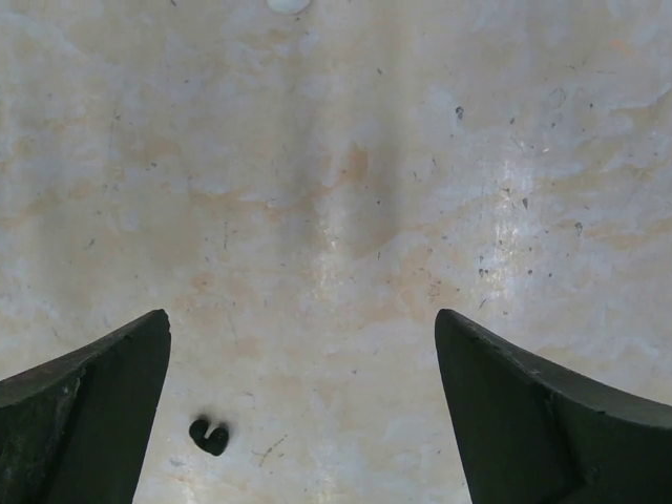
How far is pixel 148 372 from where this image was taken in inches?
4.87

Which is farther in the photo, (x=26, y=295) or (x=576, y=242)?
(x=26, y=295)

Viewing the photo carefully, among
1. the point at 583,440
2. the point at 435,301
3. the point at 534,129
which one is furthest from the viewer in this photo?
the point at 435,301

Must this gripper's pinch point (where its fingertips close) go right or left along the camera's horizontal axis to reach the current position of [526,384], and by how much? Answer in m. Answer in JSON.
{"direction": "right", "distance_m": 0.048}

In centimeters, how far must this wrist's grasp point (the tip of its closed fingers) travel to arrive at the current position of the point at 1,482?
9.4

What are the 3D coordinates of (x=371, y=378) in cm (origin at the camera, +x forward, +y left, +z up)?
(26.9, -2.1, -7.5)

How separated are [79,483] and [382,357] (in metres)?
0.196

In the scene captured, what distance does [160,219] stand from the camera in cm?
25.9

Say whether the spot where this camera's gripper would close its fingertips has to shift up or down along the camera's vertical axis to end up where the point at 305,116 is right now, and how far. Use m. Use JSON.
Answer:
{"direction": "up", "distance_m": 0.092}

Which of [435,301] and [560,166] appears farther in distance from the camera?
[435,301]

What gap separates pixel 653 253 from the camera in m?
0.235

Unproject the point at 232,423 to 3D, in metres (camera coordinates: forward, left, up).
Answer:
(0.288, 0.067, -0.111)

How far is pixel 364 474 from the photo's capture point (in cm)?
28.6

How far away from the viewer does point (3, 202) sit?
0.267 m

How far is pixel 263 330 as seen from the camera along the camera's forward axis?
0.269 m

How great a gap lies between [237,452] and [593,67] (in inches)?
11.63

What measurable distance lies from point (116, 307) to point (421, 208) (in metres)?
0.194

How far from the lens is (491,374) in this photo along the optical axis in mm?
105

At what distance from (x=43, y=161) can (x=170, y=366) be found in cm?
14.5

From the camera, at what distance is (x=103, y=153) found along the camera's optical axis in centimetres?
25.3

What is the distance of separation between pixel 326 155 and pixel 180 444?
21.3cm

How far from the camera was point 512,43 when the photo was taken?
21.8 centimetres

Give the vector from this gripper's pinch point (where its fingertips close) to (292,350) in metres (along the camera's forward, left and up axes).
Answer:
(0.122, 0.015, -0.037)

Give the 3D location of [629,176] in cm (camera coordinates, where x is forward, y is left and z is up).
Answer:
(22.7, -14.3, 3.7)

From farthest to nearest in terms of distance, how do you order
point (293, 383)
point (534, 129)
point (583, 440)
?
point (293, 383)
point (534, 129)
point (583, 440)

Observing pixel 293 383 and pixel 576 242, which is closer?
pixel 576 242

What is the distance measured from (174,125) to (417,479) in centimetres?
25.5
